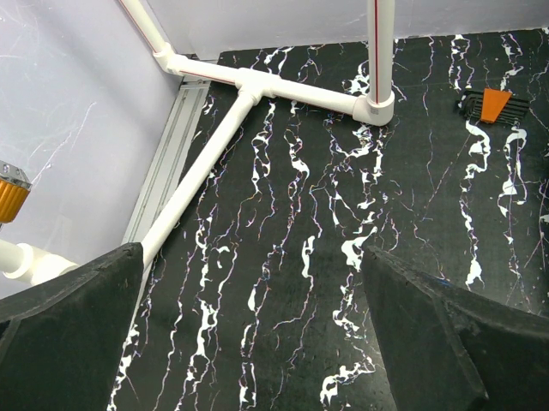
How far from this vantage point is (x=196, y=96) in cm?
62.9

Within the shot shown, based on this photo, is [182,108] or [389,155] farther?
[182,108]

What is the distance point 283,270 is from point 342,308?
8.1cm

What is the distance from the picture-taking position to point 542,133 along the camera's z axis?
0.449 metres

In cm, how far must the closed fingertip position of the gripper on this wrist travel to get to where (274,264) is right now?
30.6

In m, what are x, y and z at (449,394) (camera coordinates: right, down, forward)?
(0.039, 0.043, 0.084)

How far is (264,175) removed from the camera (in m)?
0.511

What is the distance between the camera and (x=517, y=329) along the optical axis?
0.228 ft

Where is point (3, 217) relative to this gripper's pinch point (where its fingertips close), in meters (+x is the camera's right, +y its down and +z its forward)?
(-0.134, -0.013, 0.039)

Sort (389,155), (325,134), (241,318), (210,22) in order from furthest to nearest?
(210,22) > (325,134) > (389,155) > (241,318)

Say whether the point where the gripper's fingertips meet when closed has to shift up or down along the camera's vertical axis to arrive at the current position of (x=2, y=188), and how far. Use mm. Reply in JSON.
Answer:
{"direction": "up", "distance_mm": 28}

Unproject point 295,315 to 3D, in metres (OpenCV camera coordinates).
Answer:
(0.023, 0.124, 0.416)

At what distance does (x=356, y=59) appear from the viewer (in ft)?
1.868

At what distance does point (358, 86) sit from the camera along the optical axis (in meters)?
0.544

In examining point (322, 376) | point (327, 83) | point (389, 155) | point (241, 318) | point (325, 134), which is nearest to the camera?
point (322, 376)

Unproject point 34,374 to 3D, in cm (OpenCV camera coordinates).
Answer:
(-5.1, 3.6, 7.5)

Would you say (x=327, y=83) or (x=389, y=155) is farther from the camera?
(x=327, y=83)

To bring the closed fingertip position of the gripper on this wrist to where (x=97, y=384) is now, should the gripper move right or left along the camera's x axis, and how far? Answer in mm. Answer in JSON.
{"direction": "left", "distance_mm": 43}

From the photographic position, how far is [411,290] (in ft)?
0.340

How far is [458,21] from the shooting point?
1.754 ft

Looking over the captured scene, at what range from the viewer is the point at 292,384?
0.385 m

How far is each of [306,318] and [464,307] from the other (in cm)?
34.3

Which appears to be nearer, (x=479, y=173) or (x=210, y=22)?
(x=479, y=173)

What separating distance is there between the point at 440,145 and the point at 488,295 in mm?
190

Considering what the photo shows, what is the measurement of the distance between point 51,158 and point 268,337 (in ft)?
1.114

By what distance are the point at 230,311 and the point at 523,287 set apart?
12.21 inches

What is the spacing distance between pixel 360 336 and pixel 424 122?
11.29 inches
